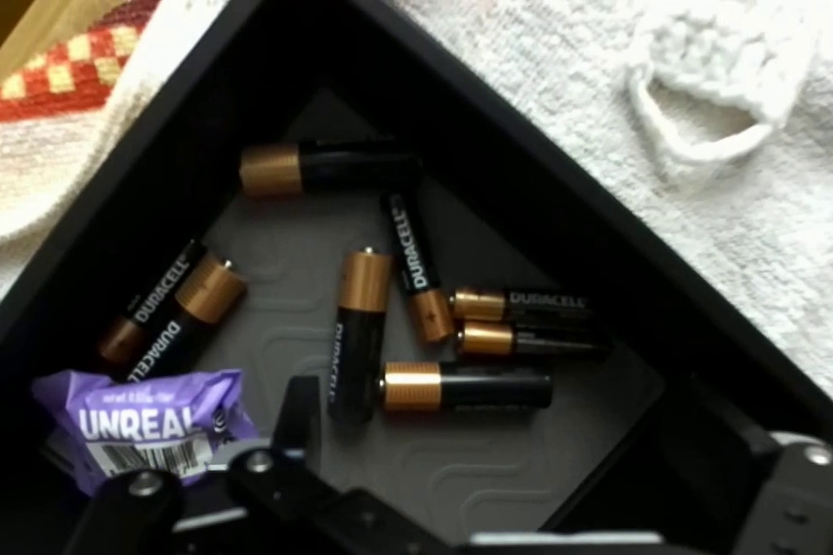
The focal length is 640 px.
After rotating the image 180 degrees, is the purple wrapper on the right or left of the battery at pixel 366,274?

right

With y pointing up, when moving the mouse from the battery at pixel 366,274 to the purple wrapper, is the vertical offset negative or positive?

negative

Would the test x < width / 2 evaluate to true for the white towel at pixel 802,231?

no

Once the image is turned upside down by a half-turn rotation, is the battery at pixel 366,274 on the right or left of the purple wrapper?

left

